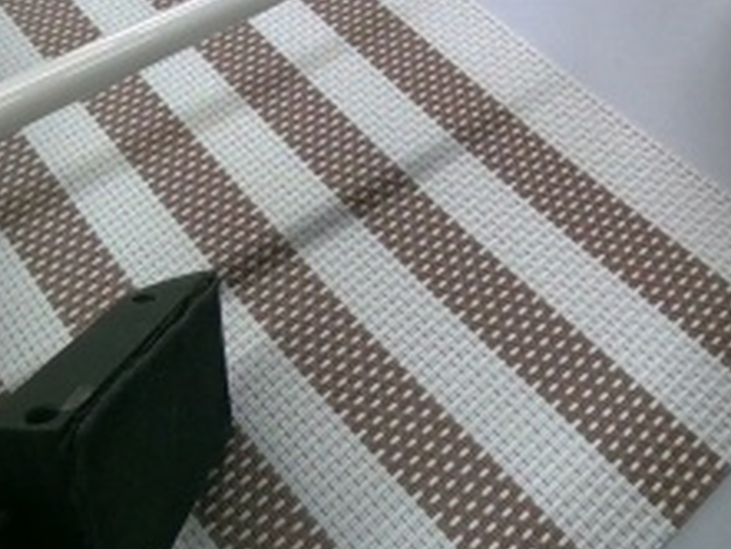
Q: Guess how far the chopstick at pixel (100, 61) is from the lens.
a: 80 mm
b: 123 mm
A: a
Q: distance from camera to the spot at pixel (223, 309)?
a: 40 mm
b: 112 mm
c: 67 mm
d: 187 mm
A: b
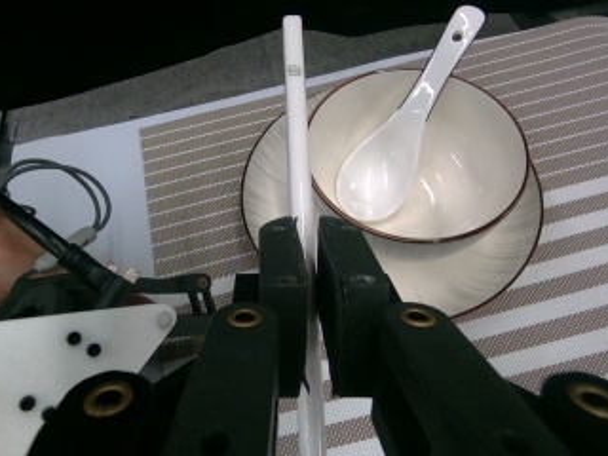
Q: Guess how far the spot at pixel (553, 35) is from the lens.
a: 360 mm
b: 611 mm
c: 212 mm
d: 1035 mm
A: a
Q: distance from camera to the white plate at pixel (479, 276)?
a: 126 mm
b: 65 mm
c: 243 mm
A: c
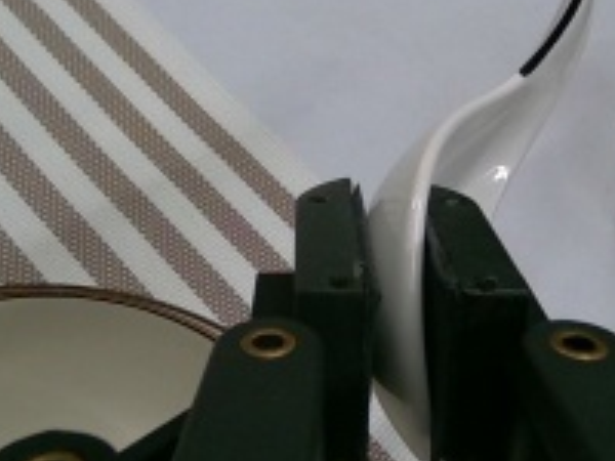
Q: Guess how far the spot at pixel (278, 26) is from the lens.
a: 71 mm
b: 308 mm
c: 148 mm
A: b
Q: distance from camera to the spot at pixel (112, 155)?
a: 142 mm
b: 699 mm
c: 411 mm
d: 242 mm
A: d
